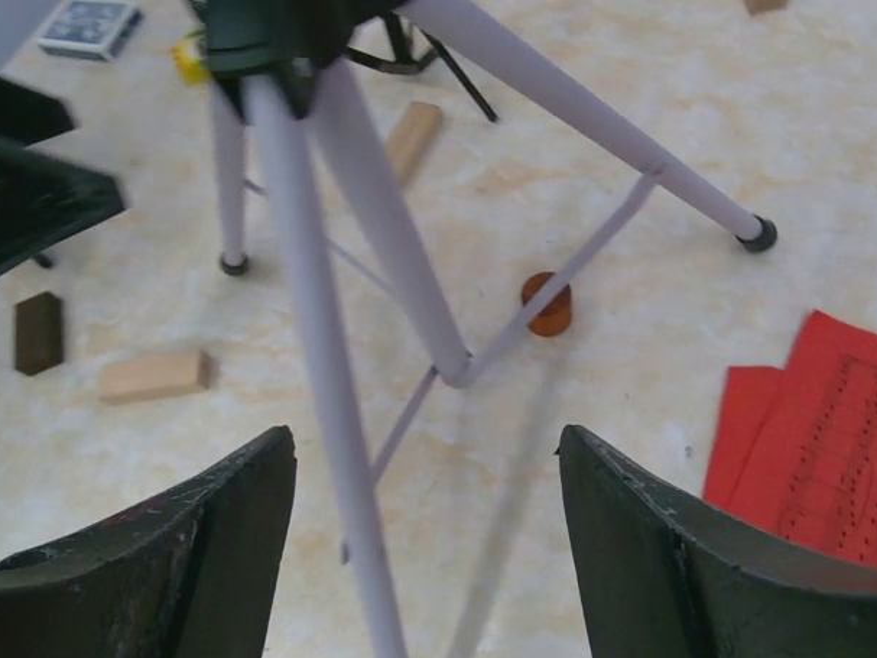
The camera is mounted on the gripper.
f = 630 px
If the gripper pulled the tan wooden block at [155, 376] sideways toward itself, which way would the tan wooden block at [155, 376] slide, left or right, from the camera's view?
right
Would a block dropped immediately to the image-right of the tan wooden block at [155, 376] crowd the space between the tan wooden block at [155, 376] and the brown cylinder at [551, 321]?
yes
